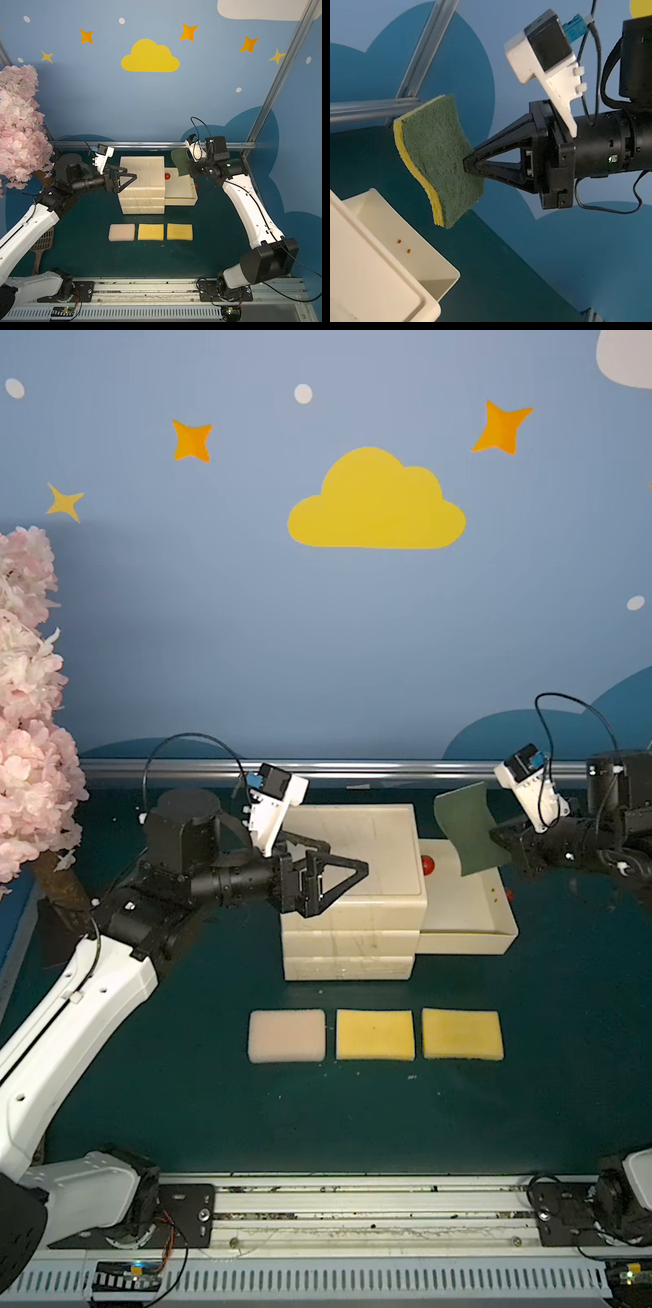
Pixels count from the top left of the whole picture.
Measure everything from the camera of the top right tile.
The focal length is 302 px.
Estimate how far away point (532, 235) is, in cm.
76.4
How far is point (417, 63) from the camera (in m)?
0.760
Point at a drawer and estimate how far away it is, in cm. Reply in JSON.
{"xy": [437, 274], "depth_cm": 44.4}
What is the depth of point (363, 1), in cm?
55.2
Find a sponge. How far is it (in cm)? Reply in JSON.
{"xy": [441, 160], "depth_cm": 28.9}
